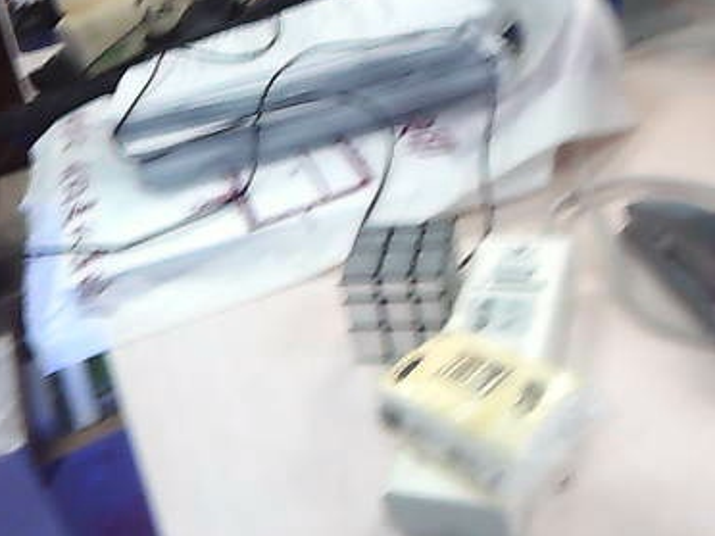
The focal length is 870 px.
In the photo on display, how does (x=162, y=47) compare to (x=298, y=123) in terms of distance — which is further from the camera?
(x=162, y=47)

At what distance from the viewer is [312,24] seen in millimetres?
775

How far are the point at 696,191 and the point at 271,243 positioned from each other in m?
0.285

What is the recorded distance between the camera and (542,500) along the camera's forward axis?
0.404 metres

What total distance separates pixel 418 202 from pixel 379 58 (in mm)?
139

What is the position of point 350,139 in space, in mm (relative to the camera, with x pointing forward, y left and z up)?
(679, 5, 101)

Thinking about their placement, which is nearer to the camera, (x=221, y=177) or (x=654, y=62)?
(x=221, y=177)

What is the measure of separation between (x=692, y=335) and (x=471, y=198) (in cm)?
18.0

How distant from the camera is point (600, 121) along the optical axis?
0.632 m

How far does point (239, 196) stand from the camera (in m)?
0.645

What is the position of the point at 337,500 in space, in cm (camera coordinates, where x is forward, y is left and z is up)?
(42.7, 1.0, -11.2)

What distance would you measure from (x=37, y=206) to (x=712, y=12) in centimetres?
62.5

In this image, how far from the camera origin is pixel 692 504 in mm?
389

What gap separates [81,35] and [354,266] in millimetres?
584

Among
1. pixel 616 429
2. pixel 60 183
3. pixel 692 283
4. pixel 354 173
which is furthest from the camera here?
pixel 60 183

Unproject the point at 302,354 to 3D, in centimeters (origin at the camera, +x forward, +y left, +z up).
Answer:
(52.3, 3.3, -5.2)

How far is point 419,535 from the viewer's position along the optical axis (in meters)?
0.394

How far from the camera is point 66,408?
3.773 feet

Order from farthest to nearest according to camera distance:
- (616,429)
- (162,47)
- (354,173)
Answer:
1. (162,47)
2. (354,173)
3. (616,429)

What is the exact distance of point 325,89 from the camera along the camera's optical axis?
67.2 centimetres

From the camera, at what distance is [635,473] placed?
40.7 cm

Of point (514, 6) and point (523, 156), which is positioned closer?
point (523, 156)
